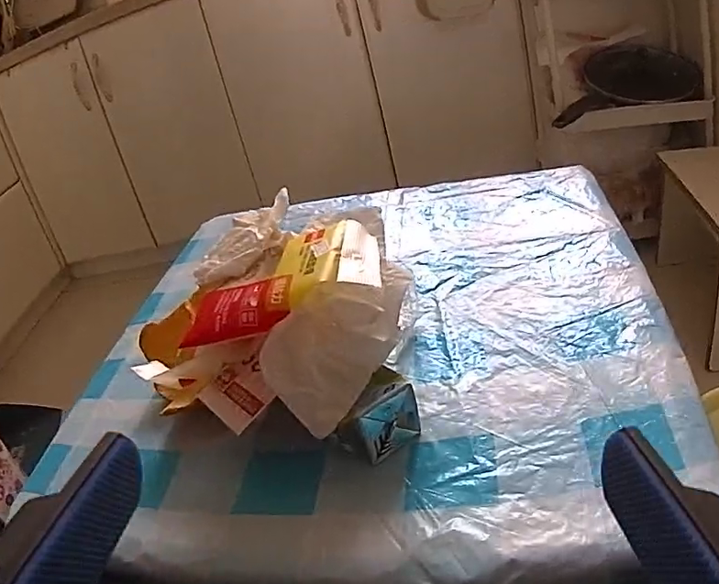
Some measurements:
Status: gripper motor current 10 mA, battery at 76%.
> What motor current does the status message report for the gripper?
The gripper motor current is reported as 10 mA.
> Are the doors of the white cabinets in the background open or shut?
Shut
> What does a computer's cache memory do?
It keeps frequently used data close at hand so the processor can get to it faster.
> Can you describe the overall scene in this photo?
A table with a blue and white checked plastic cover stands in what looks like a kitchen, with a heap of crumpled packaging and wrappers on it. Pale cabinets line the wall behind, and a dark frying pan rests on a white shelf at the upper right. Two dark bluish gripper fingers show at the bottom corners.
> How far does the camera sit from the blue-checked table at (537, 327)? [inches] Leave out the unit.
16.3
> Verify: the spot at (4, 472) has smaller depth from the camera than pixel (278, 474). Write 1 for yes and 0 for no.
0
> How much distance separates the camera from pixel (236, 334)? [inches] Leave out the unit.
12.9
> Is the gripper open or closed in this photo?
Wide open
